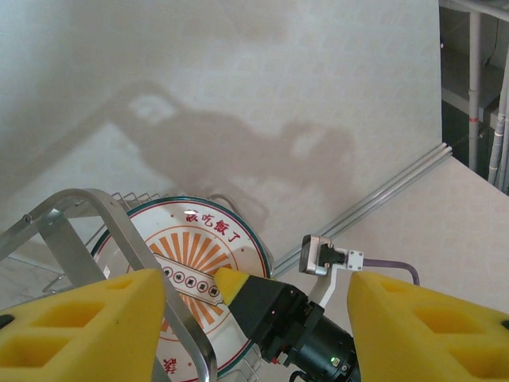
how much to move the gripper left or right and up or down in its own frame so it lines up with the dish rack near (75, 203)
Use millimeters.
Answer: 145 millimeters to the left and 58 millimeters down
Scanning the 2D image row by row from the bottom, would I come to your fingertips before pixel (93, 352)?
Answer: no
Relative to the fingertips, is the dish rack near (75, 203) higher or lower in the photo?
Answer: higher
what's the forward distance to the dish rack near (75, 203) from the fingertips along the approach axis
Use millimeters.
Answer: 137 millimeters
